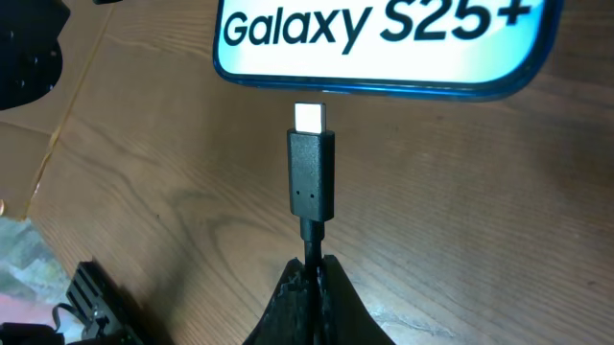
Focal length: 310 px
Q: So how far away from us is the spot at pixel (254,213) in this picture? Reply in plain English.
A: Close to 0.366 m.
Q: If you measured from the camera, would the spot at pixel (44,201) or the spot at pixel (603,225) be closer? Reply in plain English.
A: Looks like the spot at pixel (603,225).
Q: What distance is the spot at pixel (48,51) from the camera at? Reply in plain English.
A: 0.152 m.
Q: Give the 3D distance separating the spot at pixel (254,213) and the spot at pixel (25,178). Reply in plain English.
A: Approximately 0.728 m.
